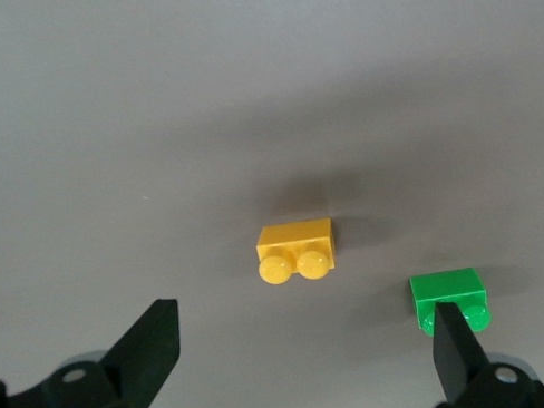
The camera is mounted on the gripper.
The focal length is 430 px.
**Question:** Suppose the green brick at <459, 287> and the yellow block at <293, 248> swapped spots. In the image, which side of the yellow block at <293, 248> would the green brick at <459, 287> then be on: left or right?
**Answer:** left

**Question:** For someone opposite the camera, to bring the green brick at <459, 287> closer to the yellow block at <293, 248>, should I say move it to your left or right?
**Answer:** right

